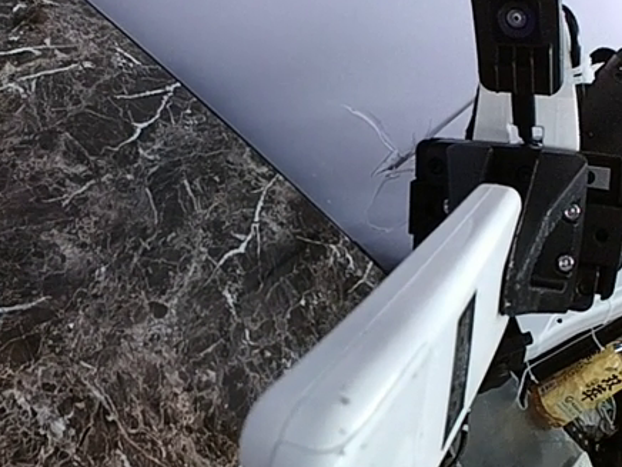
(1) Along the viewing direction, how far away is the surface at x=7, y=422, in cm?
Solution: approx. 24.8 centimetres
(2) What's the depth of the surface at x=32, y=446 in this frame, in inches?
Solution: approx. 9.9 inches
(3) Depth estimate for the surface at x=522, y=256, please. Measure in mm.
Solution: approx. 139 millimetres
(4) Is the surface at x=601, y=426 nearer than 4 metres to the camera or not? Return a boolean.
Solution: true
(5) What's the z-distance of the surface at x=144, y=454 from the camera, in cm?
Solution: approx. 30.0 centimetres
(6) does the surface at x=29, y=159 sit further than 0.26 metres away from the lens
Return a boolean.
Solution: true
